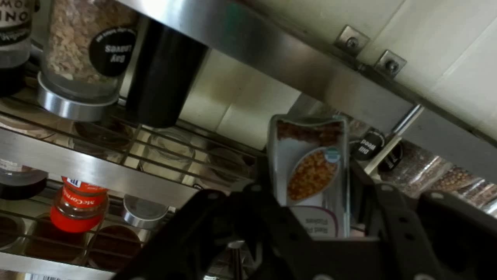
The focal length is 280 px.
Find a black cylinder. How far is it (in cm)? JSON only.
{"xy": [171, 53], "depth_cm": 17.0}
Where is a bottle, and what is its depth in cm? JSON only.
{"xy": [80, 206], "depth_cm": 24.9}
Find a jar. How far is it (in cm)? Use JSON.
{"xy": [411, 168], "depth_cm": 23.2}
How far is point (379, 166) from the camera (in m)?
0.25
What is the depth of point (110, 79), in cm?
16.5
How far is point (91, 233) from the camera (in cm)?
27.8
